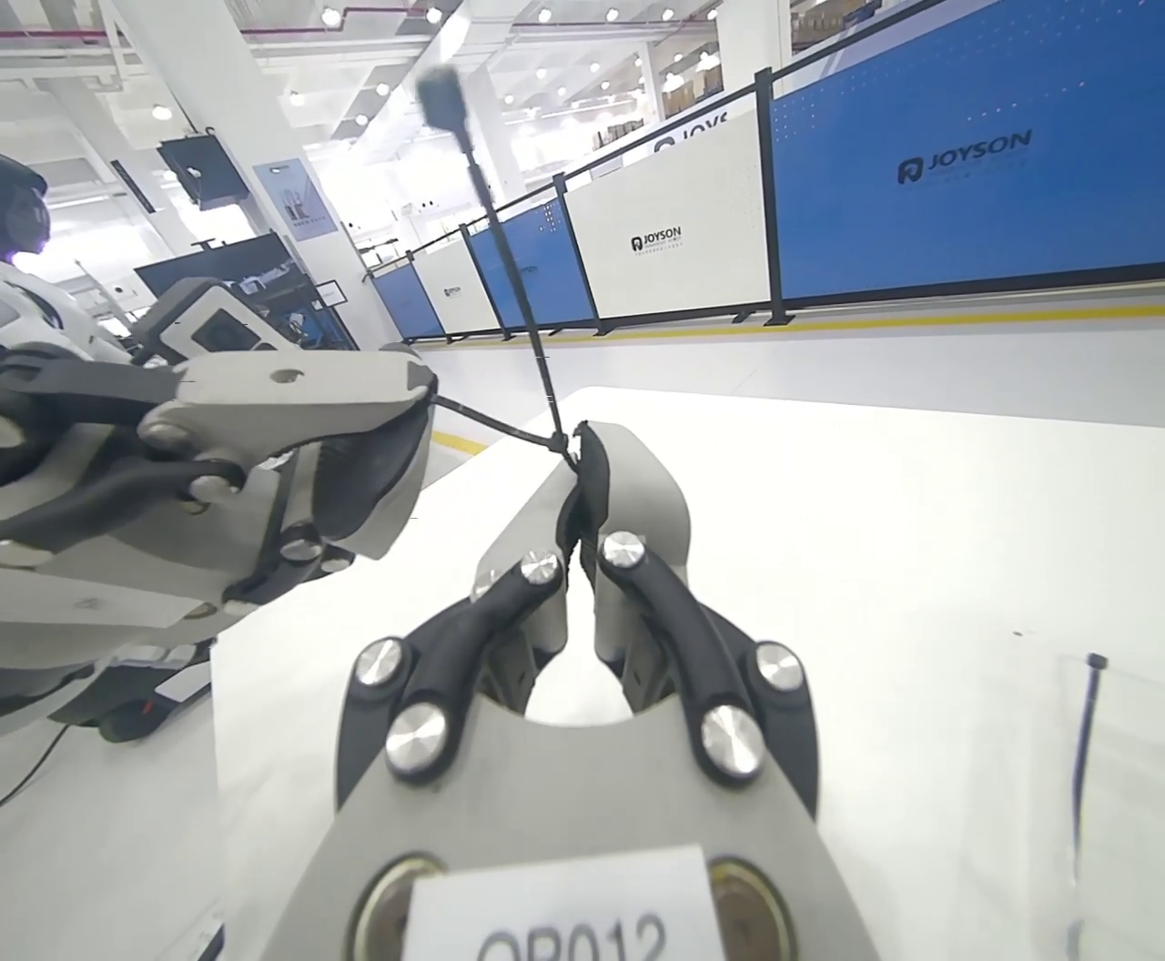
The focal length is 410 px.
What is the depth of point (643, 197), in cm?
248.8
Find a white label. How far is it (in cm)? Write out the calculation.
Location: (644, 905)
Edge pixels: (410, 903), (712, 903)
Size in pixels = 712 − 410 = 302 px
True size ≈ 3.3 cm
Depth = focal length × true size / size in pixels = 410 × 3.3 / 302 = 4.5 cm
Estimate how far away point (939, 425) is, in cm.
35.9
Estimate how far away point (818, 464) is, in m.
0.37
